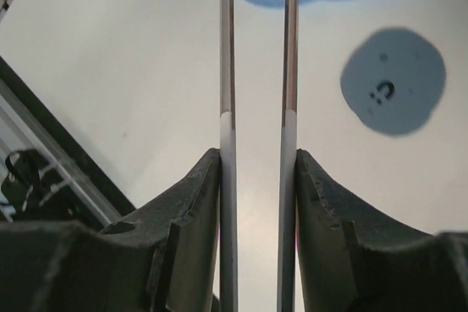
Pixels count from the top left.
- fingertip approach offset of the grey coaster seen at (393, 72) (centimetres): 14.1
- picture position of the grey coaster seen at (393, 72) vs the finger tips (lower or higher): higher
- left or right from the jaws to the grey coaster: right
